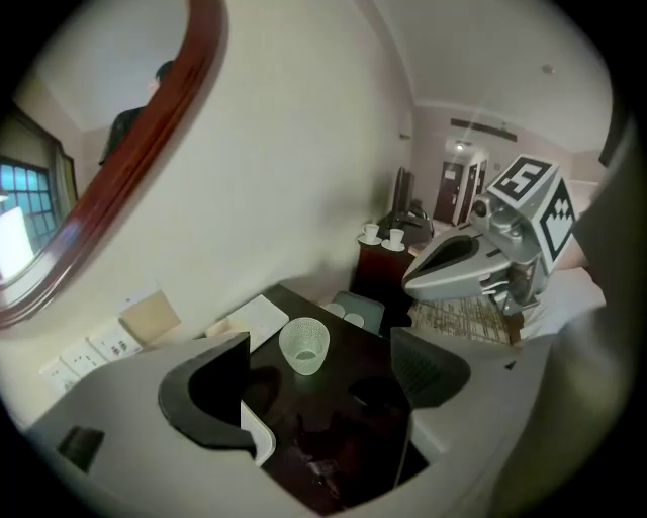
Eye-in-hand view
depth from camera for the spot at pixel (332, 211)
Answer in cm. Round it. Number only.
65
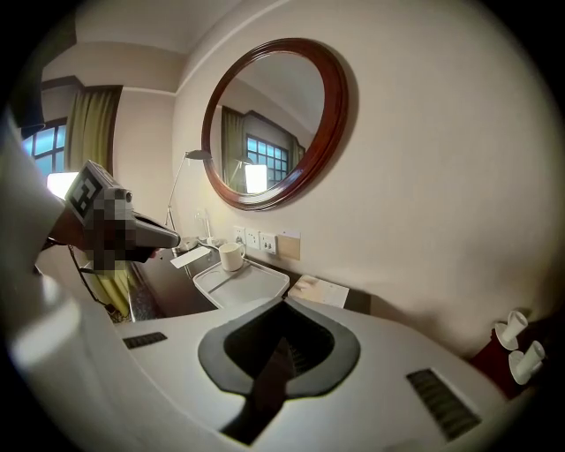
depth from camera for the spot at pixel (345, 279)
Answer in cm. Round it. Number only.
43
